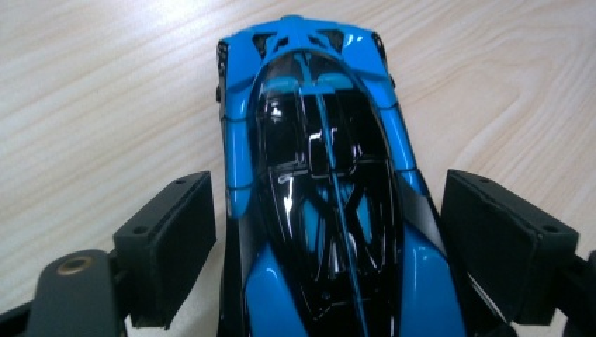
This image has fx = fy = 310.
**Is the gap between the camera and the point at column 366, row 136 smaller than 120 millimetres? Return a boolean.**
true

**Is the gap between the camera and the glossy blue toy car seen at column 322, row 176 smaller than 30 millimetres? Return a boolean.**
false

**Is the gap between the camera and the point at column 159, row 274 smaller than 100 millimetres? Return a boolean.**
true

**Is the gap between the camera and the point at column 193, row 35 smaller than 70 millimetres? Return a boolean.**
false

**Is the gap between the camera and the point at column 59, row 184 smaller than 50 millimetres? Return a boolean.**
false

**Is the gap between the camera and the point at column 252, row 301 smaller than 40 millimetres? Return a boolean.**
false

